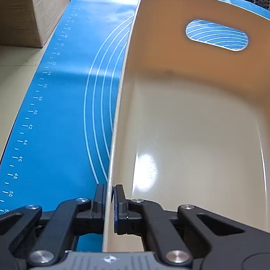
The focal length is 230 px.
please estimate depth for the spot at (x=24, y=232)
Measure in cm. -> 6.8 cm
How far off is the spot at (x=63, y=220) from whoever took this picture? Measure in cm. -> 7.9 cm
What's the length of the vector from the blue mat @ (x=72, y=81) to the spot at (x=73, y=188)? Measure in cm. -> 13.2 cm
What's the camera's distance to the beige plastic basket @ (x=218, y=130)? Measure in cm. -> 25.8 cm
